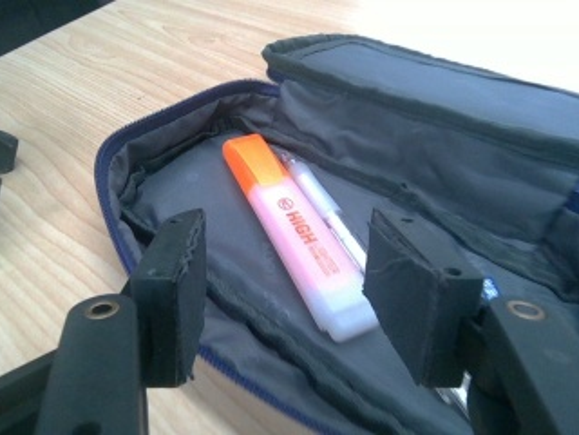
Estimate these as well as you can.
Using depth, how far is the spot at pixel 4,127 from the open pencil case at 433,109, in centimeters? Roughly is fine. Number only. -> 29
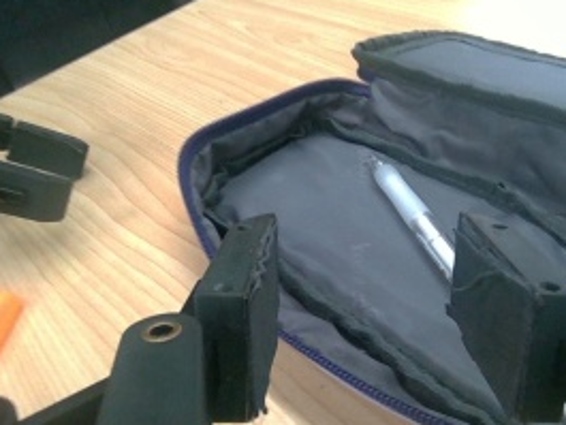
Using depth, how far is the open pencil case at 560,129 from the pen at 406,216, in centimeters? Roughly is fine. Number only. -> 7
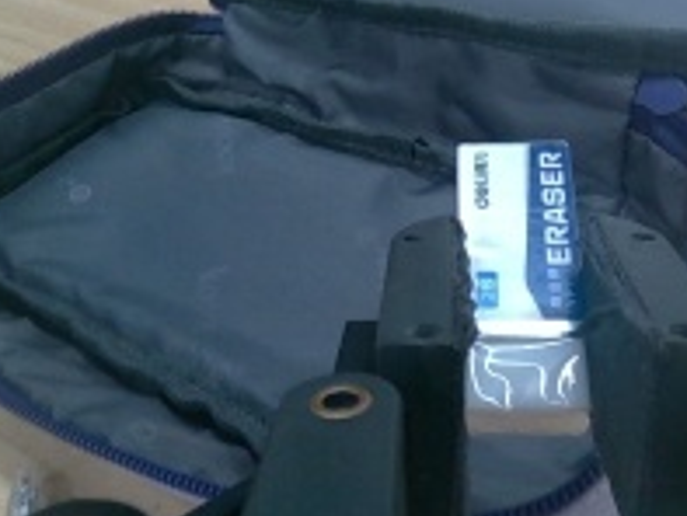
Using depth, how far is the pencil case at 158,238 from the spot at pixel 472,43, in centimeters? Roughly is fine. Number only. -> 11
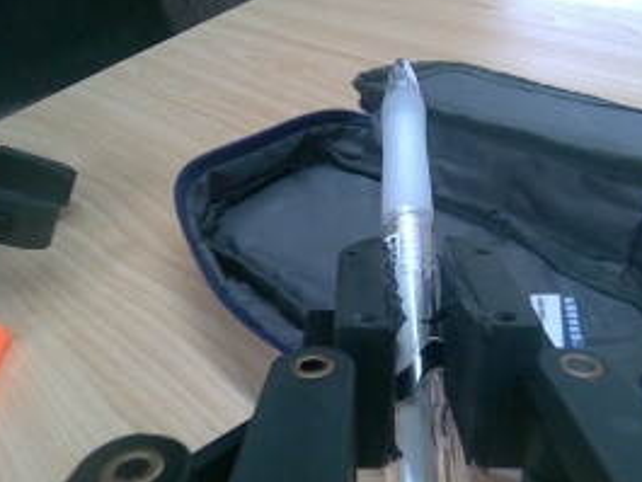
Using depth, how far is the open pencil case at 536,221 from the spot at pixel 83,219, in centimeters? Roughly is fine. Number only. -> 25
